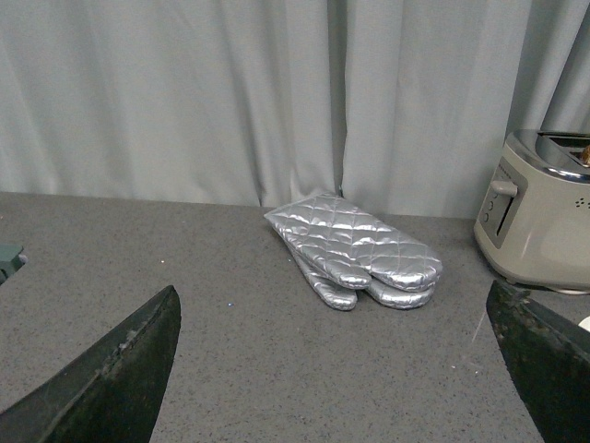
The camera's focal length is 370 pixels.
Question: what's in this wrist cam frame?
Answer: A pair of silver quilted oven mitts lies on a grey speckled surface in front of a pale curtain, with a cream toaster at the right edge and dark gripper fingers in the foreground.

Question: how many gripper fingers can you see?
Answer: Two

Question: Is it more than 5 cm from the camera to the surface at (x=139, y=345)? Format: JSON
Answer: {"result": true}

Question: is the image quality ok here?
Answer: Yes, it's evenly lit and mostly sharp.

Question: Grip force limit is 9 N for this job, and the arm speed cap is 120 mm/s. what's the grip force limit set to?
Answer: 9 N

